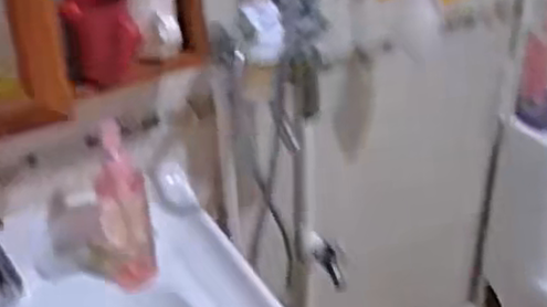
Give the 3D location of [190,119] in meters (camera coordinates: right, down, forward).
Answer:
(-0.130, -0.053, 1.244)

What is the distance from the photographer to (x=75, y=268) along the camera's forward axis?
1164 mm

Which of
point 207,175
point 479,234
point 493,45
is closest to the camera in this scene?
point 207,175

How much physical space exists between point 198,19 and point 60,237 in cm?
39.7

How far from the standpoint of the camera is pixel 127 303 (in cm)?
111.9

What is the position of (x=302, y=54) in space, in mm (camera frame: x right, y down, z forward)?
(40, -138, 1106)

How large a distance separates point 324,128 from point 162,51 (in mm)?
432

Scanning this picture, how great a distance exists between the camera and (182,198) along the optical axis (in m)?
1.211

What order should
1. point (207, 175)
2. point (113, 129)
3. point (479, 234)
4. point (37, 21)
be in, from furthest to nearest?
point (479, 234), point (207, 175), point (113, 129), point (37, 21)

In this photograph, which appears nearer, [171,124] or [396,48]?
[171,124]

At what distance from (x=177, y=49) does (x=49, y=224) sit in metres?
0.345

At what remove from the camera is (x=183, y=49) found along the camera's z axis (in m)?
1.009

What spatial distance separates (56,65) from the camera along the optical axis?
35.31 inches

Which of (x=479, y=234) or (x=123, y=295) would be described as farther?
(x=479, y=234)

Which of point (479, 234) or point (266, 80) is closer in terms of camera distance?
point (266, 80)

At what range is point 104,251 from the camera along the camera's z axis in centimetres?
115.1

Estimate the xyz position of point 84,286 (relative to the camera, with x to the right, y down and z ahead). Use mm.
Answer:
(-264, 186, 1117)

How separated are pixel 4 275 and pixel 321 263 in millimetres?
579

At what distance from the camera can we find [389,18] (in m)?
1.280

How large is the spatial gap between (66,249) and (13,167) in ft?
0.473

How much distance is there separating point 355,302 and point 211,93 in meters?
0.747

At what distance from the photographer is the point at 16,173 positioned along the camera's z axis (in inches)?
44.02

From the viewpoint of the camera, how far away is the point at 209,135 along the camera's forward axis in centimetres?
125.0
